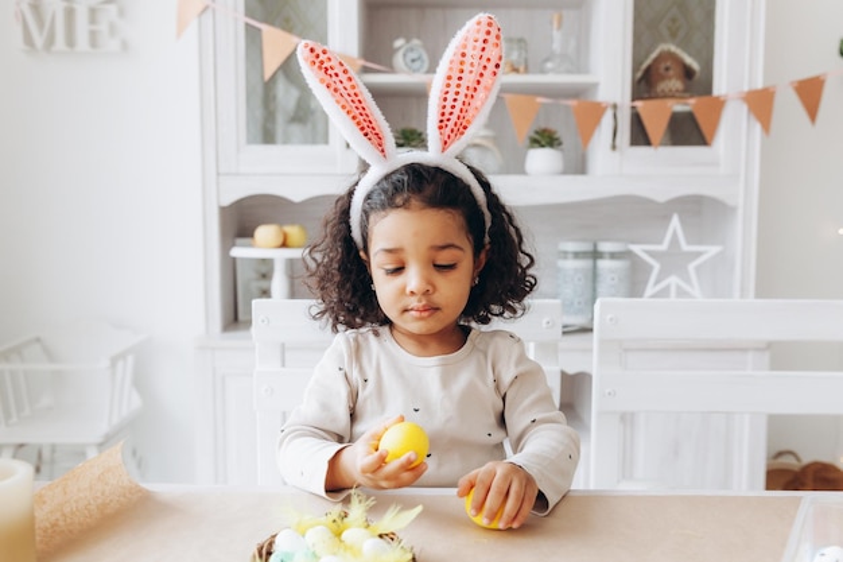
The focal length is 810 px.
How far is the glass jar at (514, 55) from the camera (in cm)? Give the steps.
Opposite edges: (516, 37), (516, 73)
Real size ≈ 9.3 cm
Size in pixels = 73 - 37 = 36 px
Depth = focal length · real size / size in pixels = 810 · 9.3 / 36 = 209.3 cm
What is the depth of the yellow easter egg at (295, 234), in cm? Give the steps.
Opposite edges: (283, 236), (307, 236)
Real size ≈ 6.1 cm
Size in pixels = 307 - 283 = 24 px
Depth = focal length · real size / size in pixels = 810 · 6.1 / 24 = 205.9 cm
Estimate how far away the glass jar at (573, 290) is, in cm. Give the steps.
Opposite edges: (575, 241), (575, 328)
Real size ≈ 22.8 cm
Size in pixels = 328 - 241 = 87 px
Depth = focal length · real size / size in pixels = 810 · 22.8 / 87 = 212.3 cm
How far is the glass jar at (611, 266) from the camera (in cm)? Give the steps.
Opposite edges: (613, 241), (612, 297)
Real size ≈ 14.4 cm
Size in pixels = √((613 - 612)² + (297 - 241)²) = 56 px
Depth = focal length · real size / size in pixels = 810 · 14.4 / 56 = 208.3 cm
